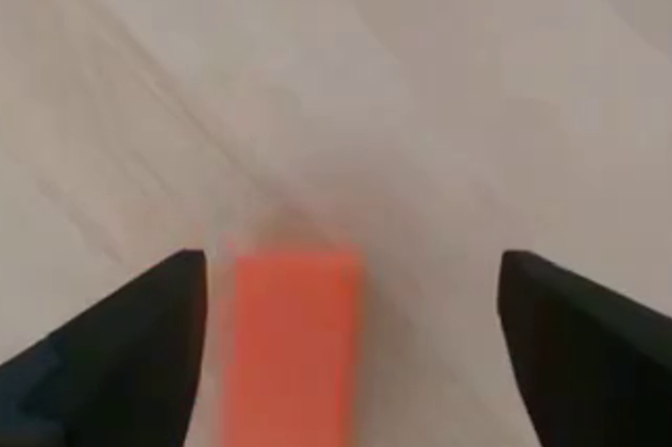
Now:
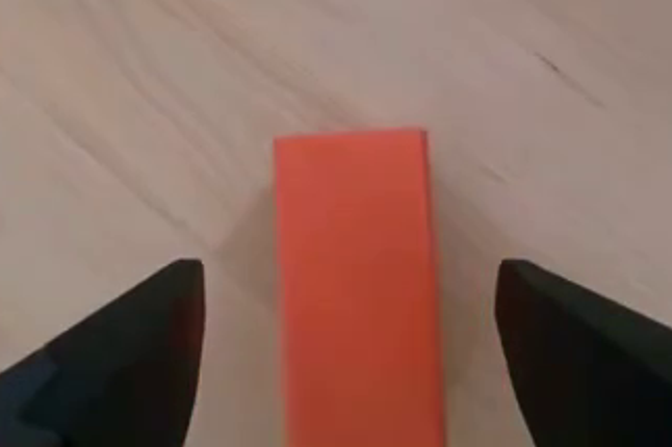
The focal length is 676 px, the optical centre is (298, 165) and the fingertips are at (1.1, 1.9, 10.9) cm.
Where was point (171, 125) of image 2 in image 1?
[137, 197]
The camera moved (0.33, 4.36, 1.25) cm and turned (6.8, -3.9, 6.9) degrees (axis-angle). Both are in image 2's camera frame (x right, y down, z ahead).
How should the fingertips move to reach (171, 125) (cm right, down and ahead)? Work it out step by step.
Same point in image 1: (137, 197)
Lens distortion: small
Without the rotation = (137, 197) rotated by (-6.8, 3.9, -6.9) degrees = (193, 294)
Parallax in y = 294 - 125 = 169 px
Pixels from centre = 294 - 165 = 129 px
Depth = (focal length × move down - pixels from centre × move ahead) / parallax = (676 × 4.36 - 129 × 1.25) / 169 = (2947.36 - 161.25) / 169 = 2786.11 / 169 = 16.5 cm
Right of the camera = (x - centre x) × depth / focal length = (171 - 298) × 16.5 / 676 = -3.1 cm
Down from the camera = (y - centre y) × depth / focal length = (125 - 165) × 16.5 / 676 = -1.0 cm
From the fingertips = (right, down, depth) - fingertips = (-3.1, -1.0, 16.5) - (1.1, 1.9, 10.9) = (-4.2, -2.9, 5.6) cm
Between the fingers? no
